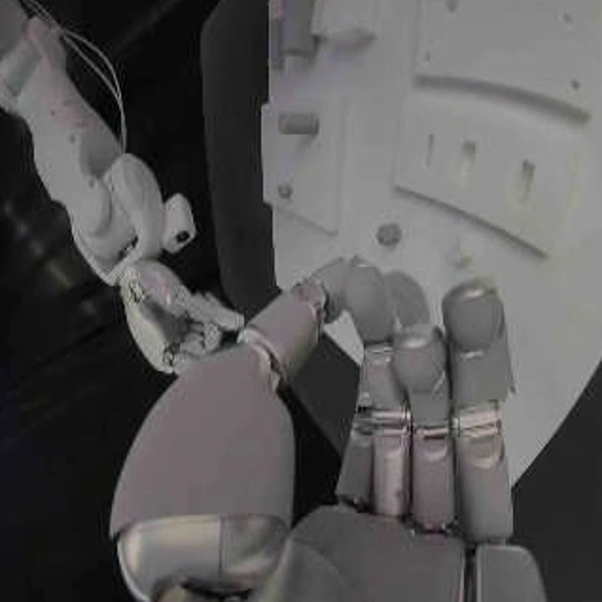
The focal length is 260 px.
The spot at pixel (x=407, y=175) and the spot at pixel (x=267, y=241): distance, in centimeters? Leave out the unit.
28.3
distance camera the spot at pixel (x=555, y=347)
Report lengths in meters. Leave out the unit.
0.105
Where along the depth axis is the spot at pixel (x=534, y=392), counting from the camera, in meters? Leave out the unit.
0.120
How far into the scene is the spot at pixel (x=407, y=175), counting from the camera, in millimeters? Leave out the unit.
171
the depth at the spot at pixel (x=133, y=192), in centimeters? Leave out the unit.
26.0
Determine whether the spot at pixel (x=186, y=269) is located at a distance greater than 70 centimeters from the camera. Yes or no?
Yes
